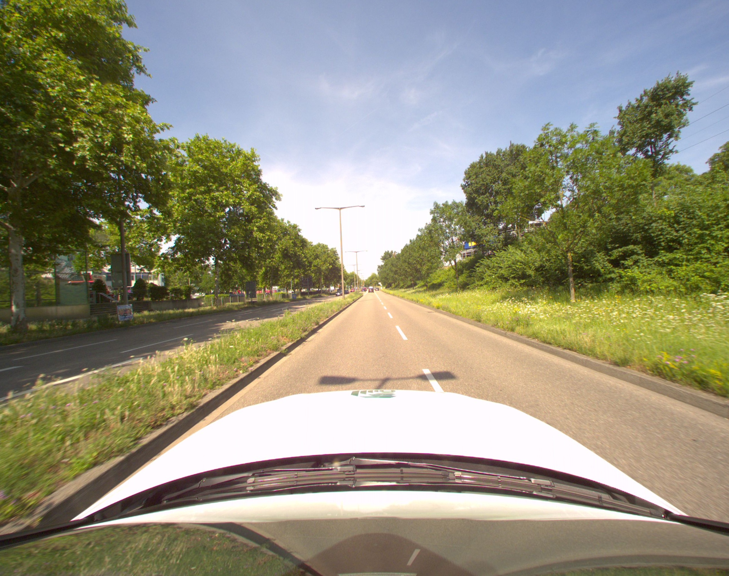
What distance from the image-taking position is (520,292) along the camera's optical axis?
685 inches

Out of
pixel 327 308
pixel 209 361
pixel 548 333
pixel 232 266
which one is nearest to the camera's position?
pixel 209 361

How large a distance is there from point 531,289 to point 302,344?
15.8 meters

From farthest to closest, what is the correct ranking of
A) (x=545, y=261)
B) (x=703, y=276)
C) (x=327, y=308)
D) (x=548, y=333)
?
1. (x=545, y=261)
2. (x=327, y=308)
3. (x=703, y=276)
4. (x=548, y=333)

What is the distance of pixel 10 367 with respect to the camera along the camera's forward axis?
21.2 ft

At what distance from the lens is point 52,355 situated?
7.78 m

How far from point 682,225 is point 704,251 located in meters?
1.73

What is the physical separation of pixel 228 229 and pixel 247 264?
9.52 metres

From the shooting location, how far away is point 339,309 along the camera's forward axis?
682 inches

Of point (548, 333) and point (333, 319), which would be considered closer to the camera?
point (548, 333)

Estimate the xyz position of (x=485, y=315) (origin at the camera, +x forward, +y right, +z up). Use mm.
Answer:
(10683, 4530, -1137)

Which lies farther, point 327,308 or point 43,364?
point 327,308

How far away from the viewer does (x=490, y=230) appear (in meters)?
28.1

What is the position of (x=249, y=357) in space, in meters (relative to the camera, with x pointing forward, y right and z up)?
(5.13, -2.27, -1.32)

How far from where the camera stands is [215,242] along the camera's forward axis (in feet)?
66.5

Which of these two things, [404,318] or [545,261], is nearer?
[404,318]

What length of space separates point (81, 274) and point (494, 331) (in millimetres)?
31536

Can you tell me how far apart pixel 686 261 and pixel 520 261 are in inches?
356

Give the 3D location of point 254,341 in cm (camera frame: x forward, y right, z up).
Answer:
(659, -279, -130)

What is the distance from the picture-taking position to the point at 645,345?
4524 mm

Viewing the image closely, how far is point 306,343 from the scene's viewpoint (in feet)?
25.1

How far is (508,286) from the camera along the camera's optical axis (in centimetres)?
1862

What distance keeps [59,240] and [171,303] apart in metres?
18.8
